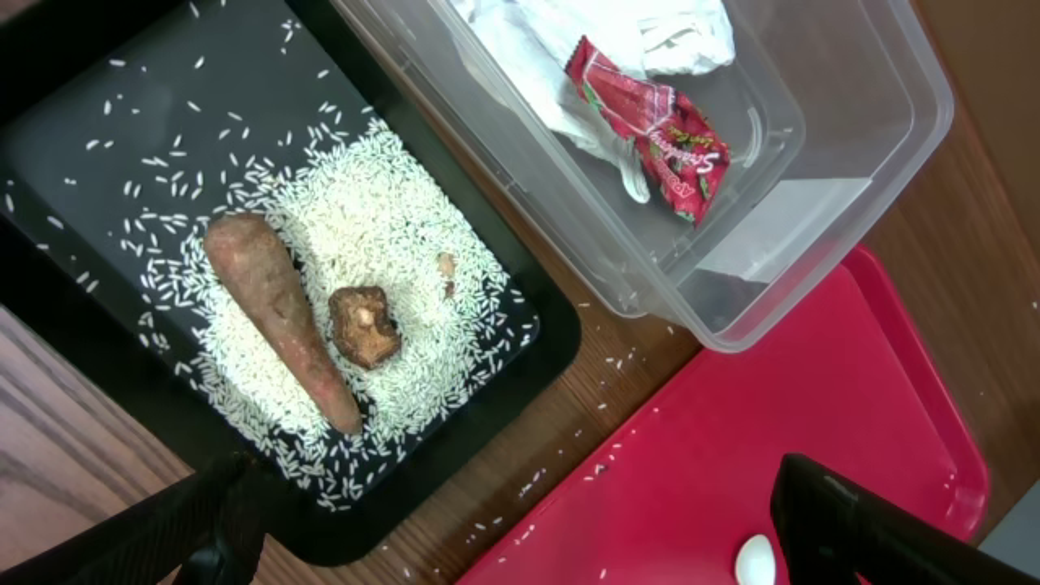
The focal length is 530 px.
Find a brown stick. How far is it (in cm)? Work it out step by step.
Location: (280, 317)
Endpoints: (219, 218), (358, 407)
Apparent size = √((358 − 219)² + (407 − 218)²) = 235 px
True size ≈ 11.6 cm
Distance from the camera = focal length × true size ÷ apparent size = 530 × 11.6 ÷ 235 = 26.2 cm
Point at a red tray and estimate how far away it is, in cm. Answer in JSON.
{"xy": [814, 423], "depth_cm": 39.0}
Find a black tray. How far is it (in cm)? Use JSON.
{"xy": [98, 98], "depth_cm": 24.5}
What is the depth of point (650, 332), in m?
0.34
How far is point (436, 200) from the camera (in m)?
0.29
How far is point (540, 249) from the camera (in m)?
0.32
